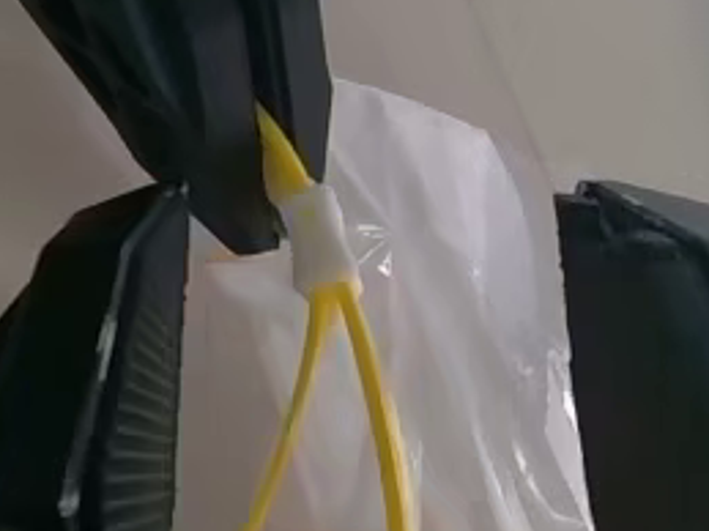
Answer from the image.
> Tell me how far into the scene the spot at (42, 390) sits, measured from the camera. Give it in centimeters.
approximately 6.8 centimeters
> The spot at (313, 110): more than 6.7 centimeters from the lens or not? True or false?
true
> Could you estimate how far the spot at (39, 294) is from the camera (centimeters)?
approximately 7.6 centimeters
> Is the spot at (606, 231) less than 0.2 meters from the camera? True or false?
true
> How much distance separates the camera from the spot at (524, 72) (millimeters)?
approximately 378 millimeters
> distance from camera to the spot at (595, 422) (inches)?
approximately 3.8 inches
